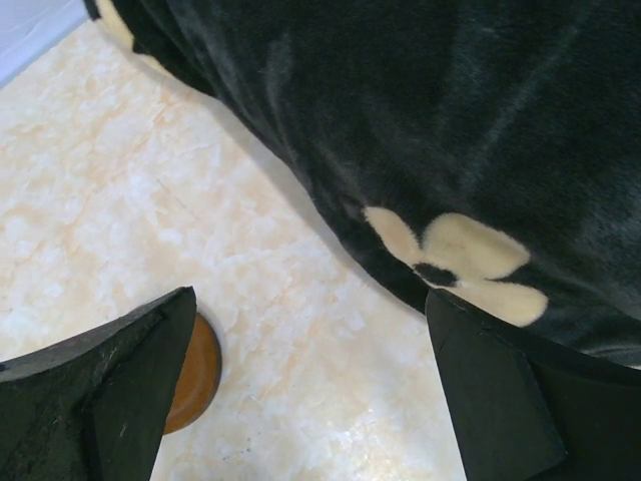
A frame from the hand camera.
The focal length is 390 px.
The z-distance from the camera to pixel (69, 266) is 37.8 centimetres.
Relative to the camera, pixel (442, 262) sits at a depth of 18.6 centimetres.
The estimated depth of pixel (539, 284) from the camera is 16.9 centimetres.
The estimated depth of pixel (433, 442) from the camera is 28.7 centimetres.
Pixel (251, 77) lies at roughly 21.7 centimetres from the camera.
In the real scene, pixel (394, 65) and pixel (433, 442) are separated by 26.4 centimetres, point to point.
